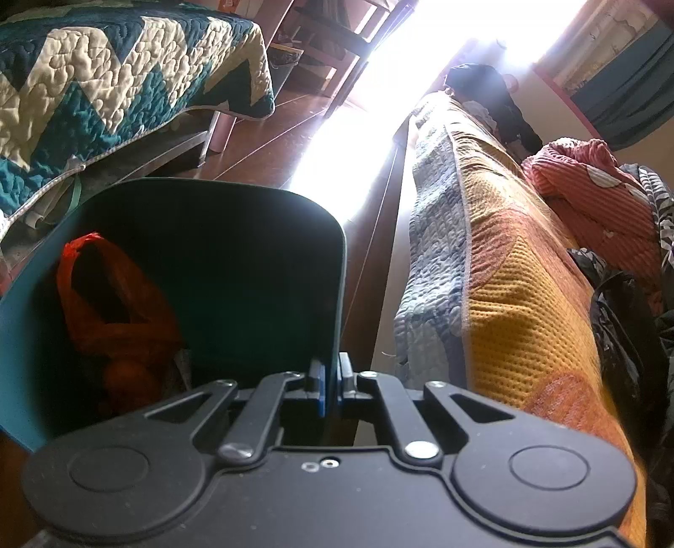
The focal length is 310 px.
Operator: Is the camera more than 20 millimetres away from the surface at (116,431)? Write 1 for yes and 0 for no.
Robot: 1
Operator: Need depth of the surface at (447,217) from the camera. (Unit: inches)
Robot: 14.7 inches.
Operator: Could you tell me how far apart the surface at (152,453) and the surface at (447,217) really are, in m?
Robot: 0.393 metres.
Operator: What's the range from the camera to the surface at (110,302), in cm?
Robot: 22.5 centimetres.
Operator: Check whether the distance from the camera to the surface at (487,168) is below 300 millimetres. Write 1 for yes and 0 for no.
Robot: 0
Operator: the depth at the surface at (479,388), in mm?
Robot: 180 millimetres.
